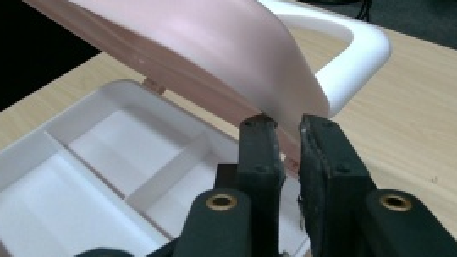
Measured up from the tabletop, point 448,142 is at 0 millimetres.
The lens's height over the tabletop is 318 millimetres.
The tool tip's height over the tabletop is 233 millimetres.
